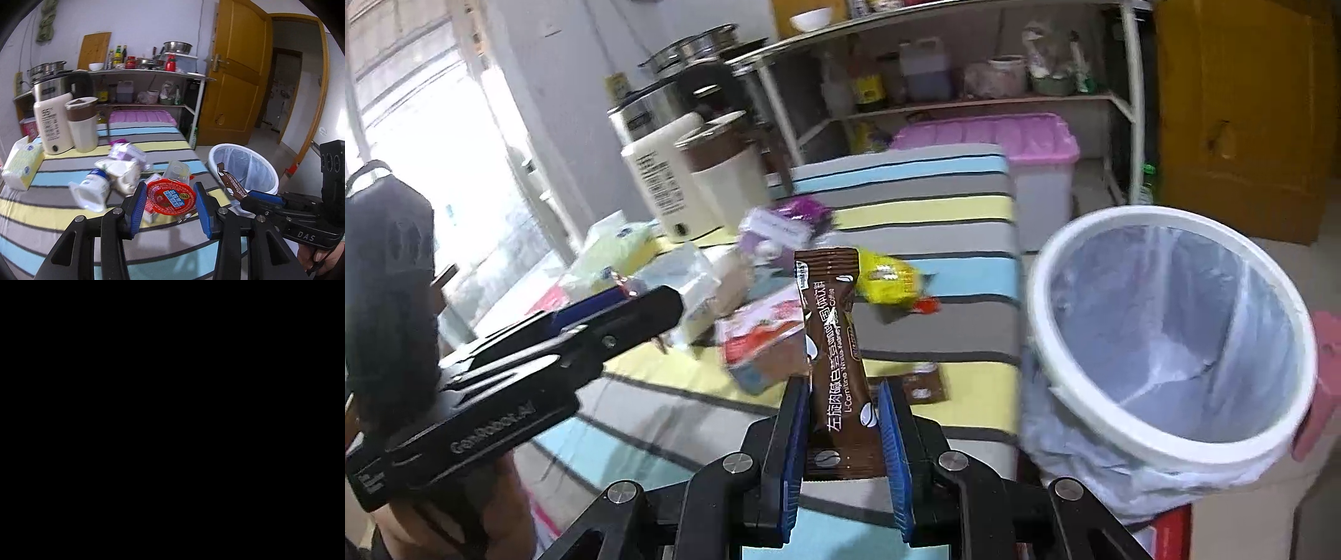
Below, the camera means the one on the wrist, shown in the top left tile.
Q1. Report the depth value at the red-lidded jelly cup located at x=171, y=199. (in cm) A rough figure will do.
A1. roughly 11 cm

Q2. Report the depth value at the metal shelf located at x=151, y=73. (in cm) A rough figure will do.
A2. roughly 85 cm

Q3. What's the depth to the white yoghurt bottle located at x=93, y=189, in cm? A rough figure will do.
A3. roughly 16 cm

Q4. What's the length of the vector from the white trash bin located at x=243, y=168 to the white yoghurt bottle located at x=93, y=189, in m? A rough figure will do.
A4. roughly 0.49 m

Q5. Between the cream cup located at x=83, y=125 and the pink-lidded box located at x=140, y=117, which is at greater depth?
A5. the pink-lidded box

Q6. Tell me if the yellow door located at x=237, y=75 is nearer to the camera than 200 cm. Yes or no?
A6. yes

